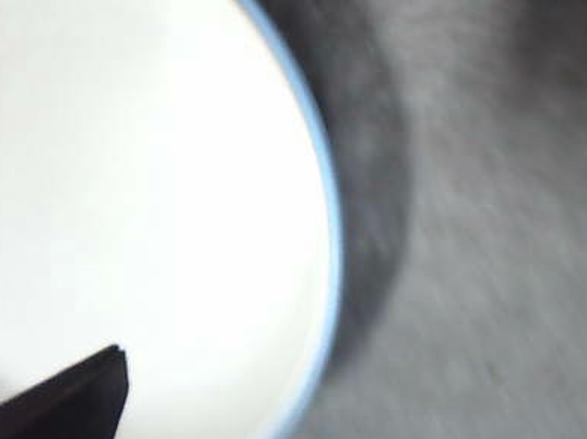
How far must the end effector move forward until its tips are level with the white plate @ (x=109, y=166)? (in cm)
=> That'd be 10.2 cm.
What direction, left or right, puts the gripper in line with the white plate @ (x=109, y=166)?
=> It's left for the white plate @ (x=109, y=166).
